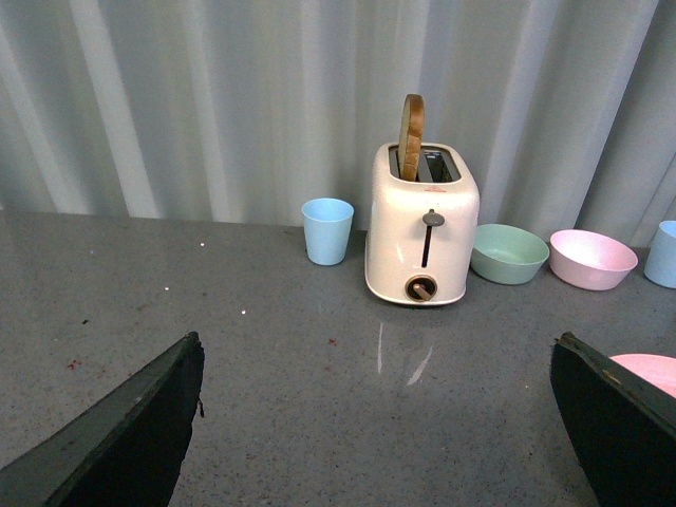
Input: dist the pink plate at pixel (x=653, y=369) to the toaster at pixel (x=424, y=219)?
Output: Estimated: 28.3 centimeters.
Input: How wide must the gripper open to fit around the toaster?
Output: 12.6 centimeters, roughly.
